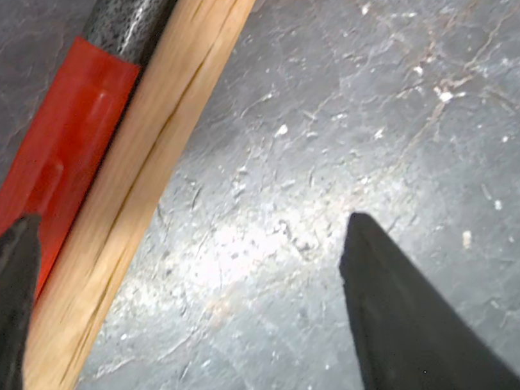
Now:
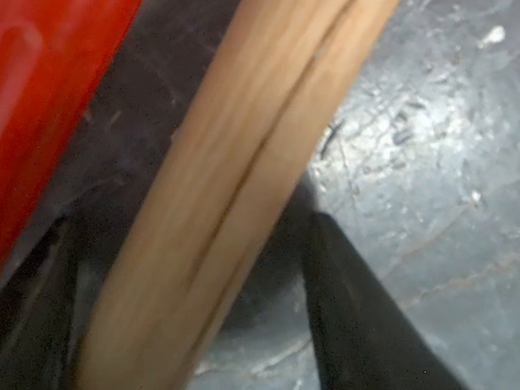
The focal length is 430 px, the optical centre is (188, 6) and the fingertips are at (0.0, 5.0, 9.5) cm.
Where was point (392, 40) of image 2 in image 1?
[228, 135]
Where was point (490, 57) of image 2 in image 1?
[281, 142]
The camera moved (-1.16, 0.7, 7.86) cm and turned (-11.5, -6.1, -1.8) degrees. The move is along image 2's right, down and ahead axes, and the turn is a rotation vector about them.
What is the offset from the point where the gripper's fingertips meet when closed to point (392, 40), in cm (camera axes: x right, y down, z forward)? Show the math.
Match in image 1: (228, 135)
Lens distortion: small
Corrected for the turn = (228, 135) rotated by (11.5, 6.1, 1.8) degrees = (270, 48)
Disparity in x = 270 − 392 = -122 px
Pixels from centre = 270 − 188 = 82 px
Depth = (focal length × move right − pixels from centre × move ahead) / disparity = (430 × (-1.16) − 82 × 7.86) / (-122) = (-498.8 − 644.52) / (-122) = -1143.32 / (-122) = 9.4 cm
Right of the camera = (x − centre x) × depth / focal length = (392 − 188) × 9.4 / 430 = 4.5 cm
Down from the camera = (y − centre y) × depth / focal length = (40 − 6) × 9.4 / 430 = 0.7 cm
From the fingertips = (right, down, depth) − fingertips = (4.5, 0.7, 9.4) − (0.0, 5.0, 9.5) = (4.5, -4.3, -0.1) cm
Would closing now pinch that exact spot? no
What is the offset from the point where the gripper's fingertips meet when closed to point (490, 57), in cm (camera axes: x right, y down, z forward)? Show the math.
Match in image 1: (281, 142)
Lens distortion: small
Corrected for the turn = (281, 142) rotated by (11.5, 6.1, 1.8) degrees = (322, 57)
Disparity in x = 322 − 490 = -168 px
Pixels from centre = 322 − 188 = 134 px
Depth = (focal length × move right − pixels from centre × move ahead) / disparity = (430 × (-1.16) − 134 × 7.86) / (-168) = (-498.8 − 1053.24) / (-168) = -1552.04 / (-168) = 9.2 cm
Right of the camera = (x − centre x) × depth / focal length = (490 − 188) × 9.2 / 430 = 6.5 cm
Down from the camera = (y − centre y) × depth / focal length = (57 − 6) × 9.2 / 430 = 1.1 cm
From the fingertips = (right, down, depth) − fingertips = (6.5, 1.1, 9.2) − (0.0, 5.0, 9.5) = (6.5, -3.9, -0.3) cm
Would closing now pinch that exact spot? no
